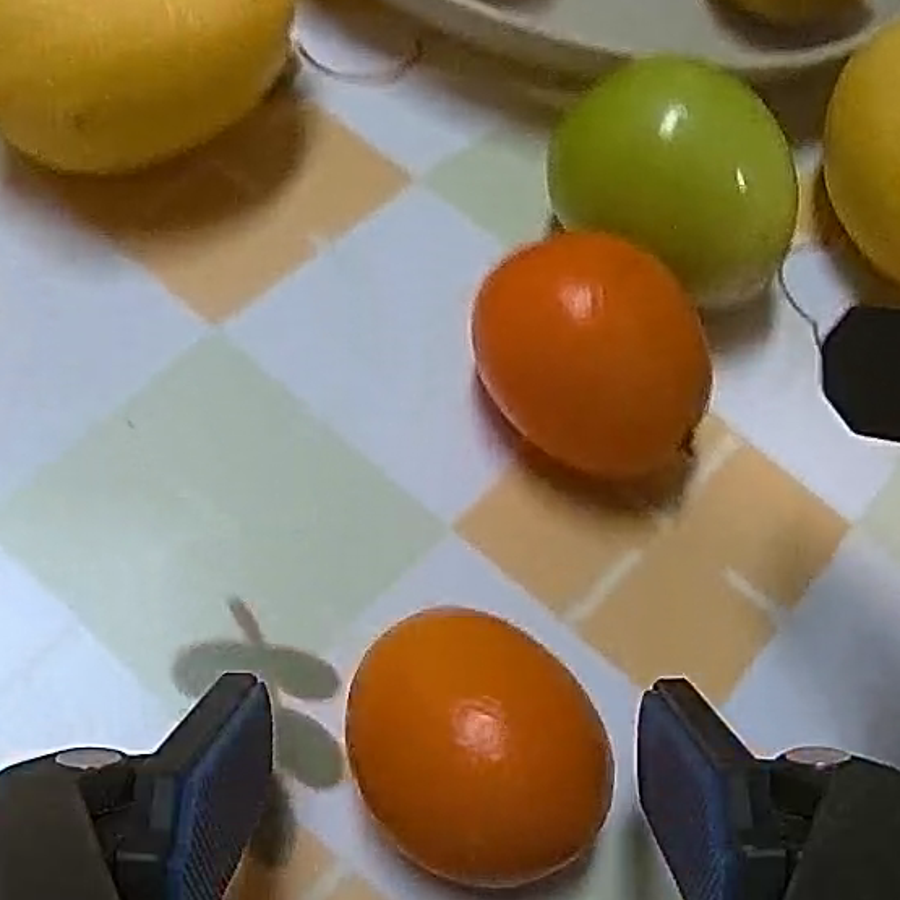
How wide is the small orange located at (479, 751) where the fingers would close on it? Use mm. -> ~33 millimetres.
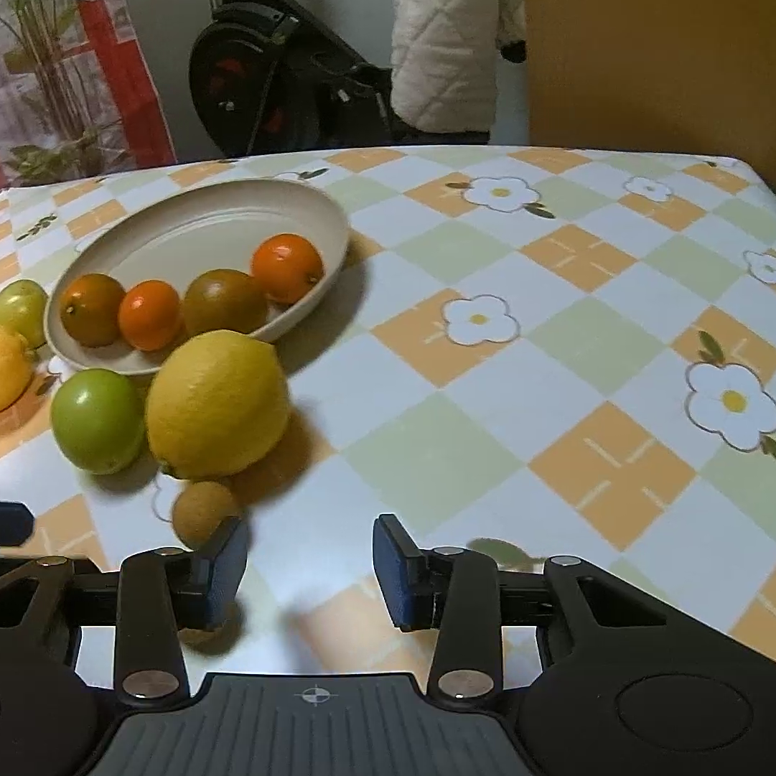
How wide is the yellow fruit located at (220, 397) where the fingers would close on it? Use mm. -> ~59 millimetres.
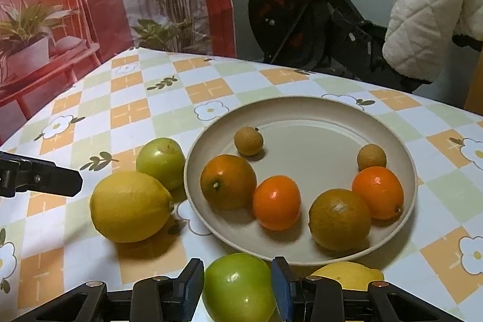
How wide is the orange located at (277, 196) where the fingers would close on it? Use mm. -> ~35 millimetres.
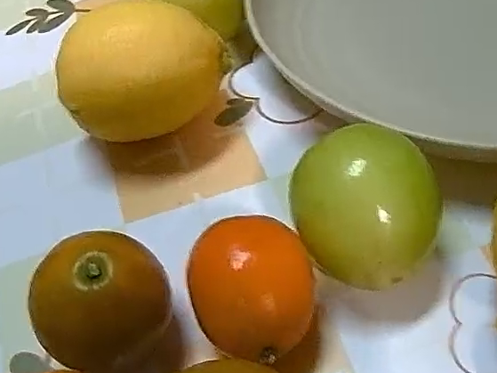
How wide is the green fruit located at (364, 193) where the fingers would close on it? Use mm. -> ~45 millimetres.
